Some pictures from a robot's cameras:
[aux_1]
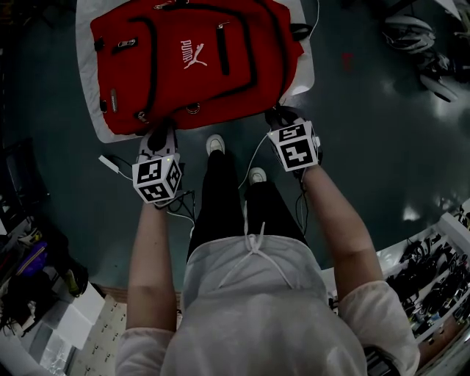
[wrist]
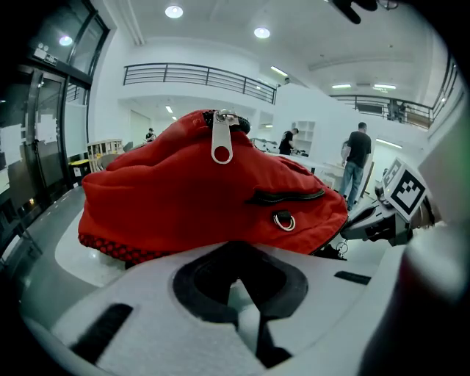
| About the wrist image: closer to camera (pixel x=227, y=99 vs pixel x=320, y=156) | pixel x=320, y=156 |
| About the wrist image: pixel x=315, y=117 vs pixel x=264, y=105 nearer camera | pixel x=315, y=117 |
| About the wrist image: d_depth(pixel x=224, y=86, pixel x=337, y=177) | 1.15 metres |
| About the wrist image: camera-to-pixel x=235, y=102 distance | 3.63 metres |
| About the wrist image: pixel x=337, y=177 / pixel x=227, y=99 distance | 4.39 metres |
